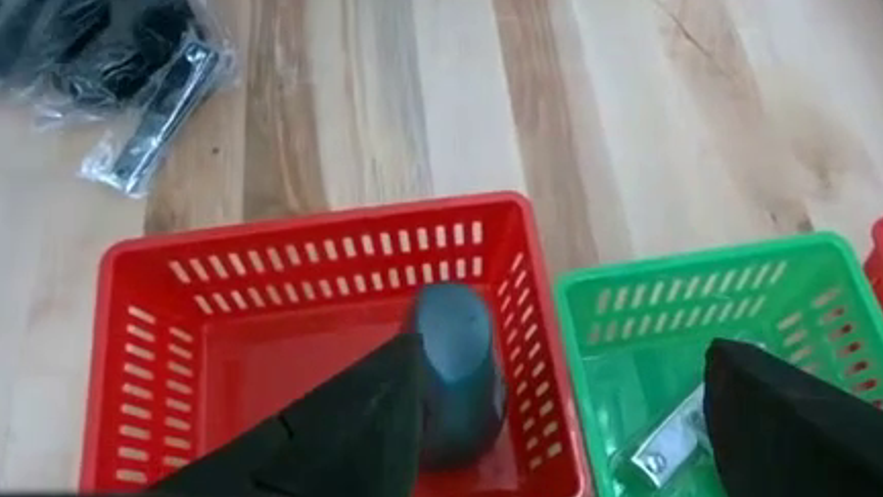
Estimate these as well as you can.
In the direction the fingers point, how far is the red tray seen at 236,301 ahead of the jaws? 0.147 meters
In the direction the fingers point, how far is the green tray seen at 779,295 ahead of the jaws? 0.148 meters
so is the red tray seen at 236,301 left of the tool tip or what yes
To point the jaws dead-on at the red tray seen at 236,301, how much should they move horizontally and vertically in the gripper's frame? left: 0.119 meters; down: 0.059 meters
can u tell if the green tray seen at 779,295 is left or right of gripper right
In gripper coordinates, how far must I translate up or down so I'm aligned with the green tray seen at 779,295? down: 0.057 meters
